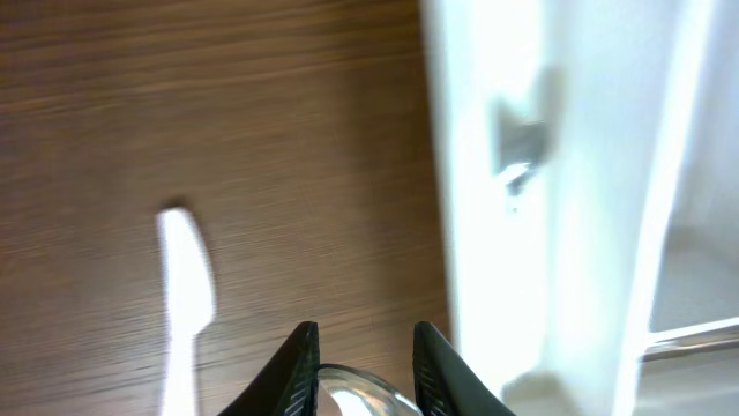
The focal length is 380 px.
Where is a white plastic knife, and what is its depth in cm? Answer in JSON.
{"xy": [188, 273], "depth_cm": 20.6}
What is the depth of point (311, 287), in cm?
21.9
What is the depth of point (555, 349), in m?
0.26
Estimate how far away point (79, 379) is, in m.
0.23
